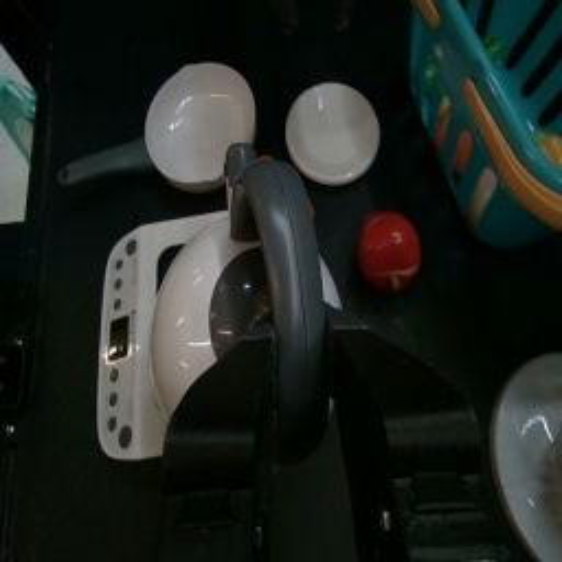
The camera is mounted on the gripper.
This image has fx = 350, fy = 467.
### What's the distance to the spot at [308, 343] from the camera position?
116 mm

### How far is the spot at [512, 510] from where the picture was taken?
252 mm

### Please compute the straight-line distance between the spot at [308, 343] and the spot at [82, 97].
429 mm

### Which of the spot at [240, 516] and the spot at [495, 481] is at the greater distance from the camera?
the spot at [495, 481]

